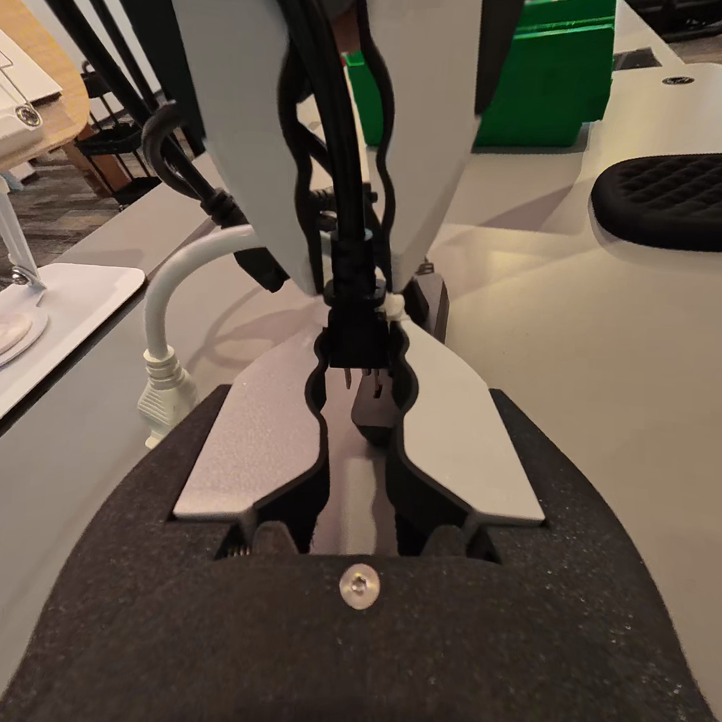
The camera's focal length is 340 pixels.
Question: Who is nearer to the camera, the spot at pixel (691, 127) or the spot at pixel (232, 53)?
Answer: the spot at pixel (232, 53)

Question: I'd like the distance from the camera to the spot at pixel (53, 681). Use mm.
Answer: 45 mm

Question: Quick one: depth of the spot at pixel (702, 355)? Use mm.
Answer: 190 mm

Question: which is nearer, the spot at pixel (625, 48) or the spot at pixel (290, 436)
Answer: the spot at pixel (290, 436)

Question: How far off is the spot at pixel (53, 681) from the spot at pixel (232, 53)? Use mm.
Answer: 119 mm

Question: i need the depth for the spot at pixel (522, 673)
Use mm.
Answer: 43 mm

